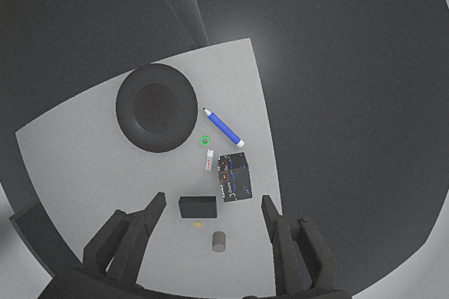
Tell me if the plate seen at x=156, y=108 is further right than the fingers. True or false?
False.

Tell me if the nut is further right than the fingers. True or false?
False.

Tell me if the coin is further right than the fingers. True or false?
False.

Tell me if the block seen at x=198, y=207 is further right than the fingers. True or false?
False.

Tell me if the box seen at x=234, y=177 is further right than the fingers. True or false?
True.

